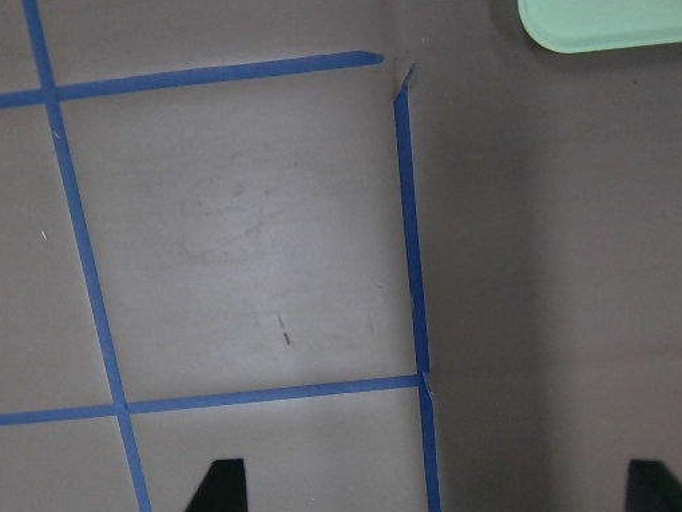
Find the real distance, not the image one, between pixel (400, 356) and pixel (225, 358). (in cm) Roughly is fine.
14

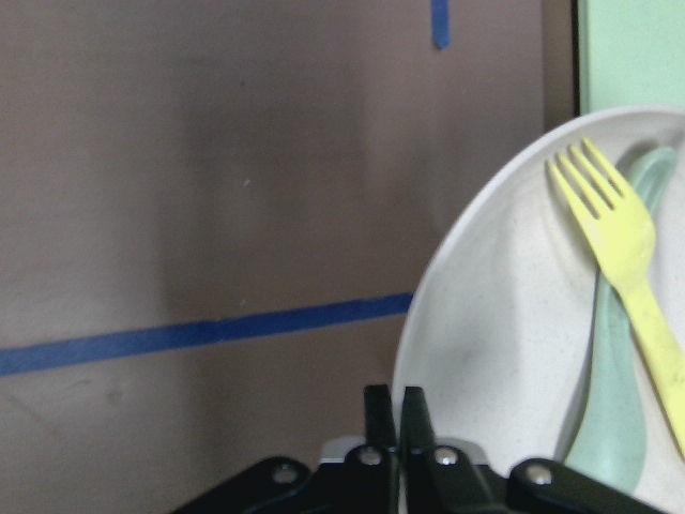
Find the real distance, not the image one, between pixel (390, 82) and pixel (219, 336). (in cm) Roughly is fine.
14

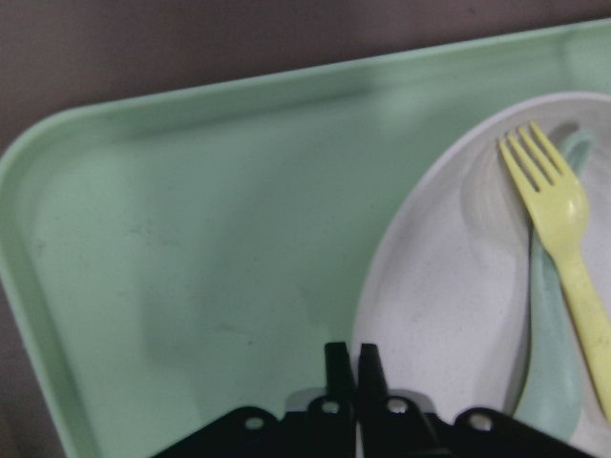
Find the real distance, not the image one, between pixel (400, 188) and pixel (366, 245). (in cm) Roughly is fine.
3

